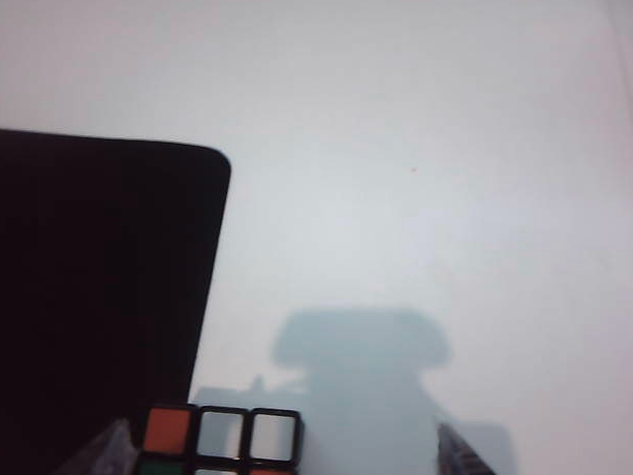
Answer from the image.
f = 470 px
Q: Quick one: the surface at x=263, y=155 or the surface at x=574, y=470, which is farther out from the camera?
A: the surface at x=263, y=155
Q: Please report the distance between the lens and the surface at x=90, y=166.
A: 11.1 inches
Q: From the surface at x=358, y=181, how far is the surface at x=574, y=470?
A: 7.3 inches
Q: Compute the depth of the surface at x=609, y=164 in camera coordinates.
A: 11.4 inches
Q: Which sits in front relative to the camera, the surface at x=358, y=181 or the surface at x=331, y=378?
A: the surface at x=331, y=378
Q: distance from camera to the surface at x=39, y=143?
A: 11.3 inches
